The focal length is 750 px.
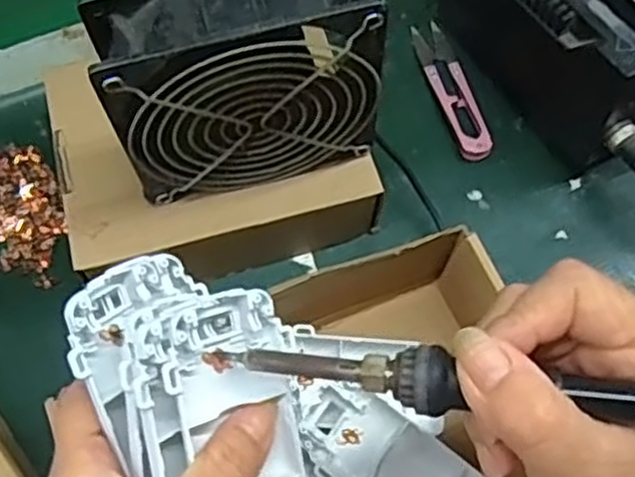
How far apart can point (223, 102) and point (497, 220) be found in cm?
19.7

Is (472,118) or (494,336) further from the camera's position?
(472,118)

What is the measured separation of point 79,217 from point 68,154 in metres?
0.038

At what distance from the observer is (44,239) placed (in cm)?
42.3

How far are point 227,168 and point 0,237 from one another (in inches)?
6.14

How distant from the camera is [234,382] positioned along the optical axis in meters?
0.287

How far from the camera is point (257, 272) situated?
42.7cm

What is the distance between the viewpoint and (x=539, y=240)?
1.440 feet

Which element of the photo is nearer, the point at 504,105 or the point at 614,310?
the point at 614,310

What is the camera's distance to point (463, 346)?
0.795 feet

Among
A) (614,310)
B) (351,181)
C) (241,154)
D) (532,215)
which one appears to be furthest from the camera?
(532,215)

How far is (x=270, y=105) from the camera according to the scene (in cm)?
32.4

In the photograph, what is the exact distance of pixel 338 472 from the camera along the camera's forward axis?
36.2cm

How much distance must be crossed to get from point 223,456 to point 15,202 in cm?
24.1

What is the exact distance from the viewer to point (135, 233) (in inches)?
14.76

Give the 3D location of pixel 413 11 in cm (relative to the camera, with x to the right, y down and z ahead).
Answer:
(6.5, -15.4, 50.5)

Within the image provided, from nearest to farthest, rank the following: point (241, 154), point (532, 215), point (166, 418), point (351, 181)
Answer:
point (166, 418) < point (241, 154) < point (351, 181) < point (532, 215)

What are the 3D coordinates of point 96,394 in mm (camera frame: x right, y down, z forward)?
(-83, 58, 277)

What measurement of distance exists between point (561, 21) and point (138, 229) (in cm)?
24.6

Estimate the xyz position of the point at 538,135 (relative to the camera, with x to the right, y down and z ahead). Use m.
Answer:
(0.133, -0.063, 0.461)

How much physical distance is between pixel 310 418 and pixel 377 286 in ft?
0.238

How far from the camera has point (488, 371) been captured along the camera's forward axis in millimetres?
236

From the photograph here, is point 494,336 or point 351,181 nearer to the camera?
point 494,336
